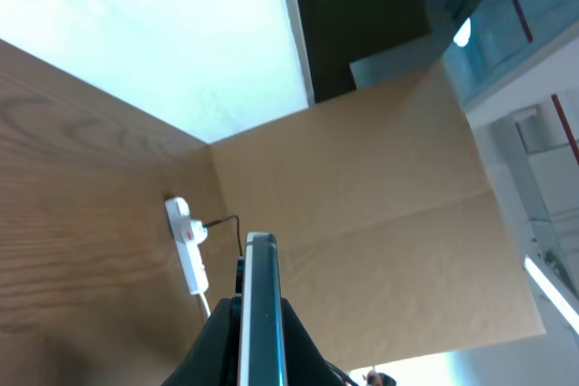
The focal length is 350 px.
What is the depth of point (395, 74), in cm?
104.2
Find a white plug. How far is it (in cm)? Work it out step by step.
Pixel: (190, 232)
Edge pixels: (179, 197), (206, 290)
Size in the image = sqrt((206 - 179)^2 + (290 - 197)^2) = 97 px
Actual size: about 21.0 cm
Distance from the camera = focal length * actual size / size in the image = 350 * 21.0 / 97 = 75.8 cm
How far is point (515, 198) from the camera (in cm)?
299.5
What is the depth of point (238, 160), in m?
1.159
